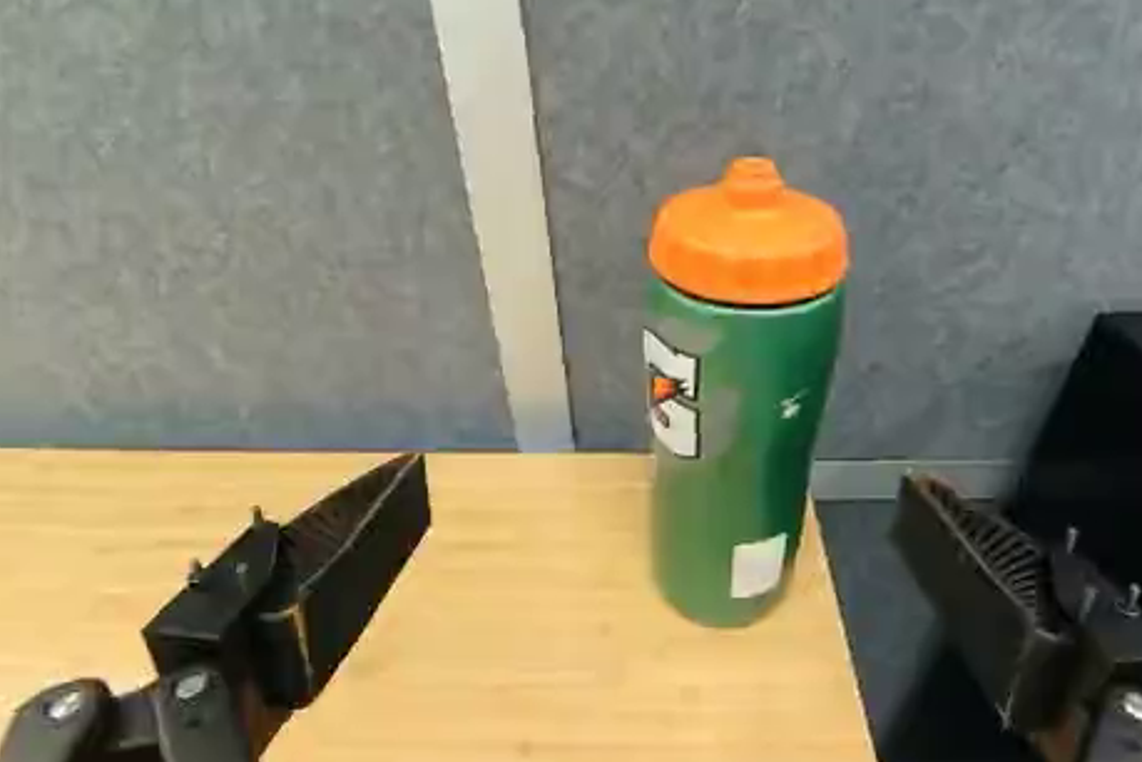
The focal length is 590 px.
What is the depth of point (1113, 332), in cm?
33.4
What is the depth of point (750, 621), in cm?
29.3
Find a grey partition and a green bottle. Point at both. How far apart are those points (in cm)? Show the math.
Grey partition: pixel (167, 68), depth ~ 28.9 cm
Green bottle: pixel (740, 439), depth ~ 22.1 cm
Offset in the image plane ~ 32.5 cm
Depth offset = 28.9 - 22.1 = 6.8 cm
Straight-line distance = sqrt(offset in the image plane**2 + depth offset**2) = sqrt(32.5**2 + 6.8**2) = 33.2 cm
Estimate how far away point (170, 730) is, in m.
0.09
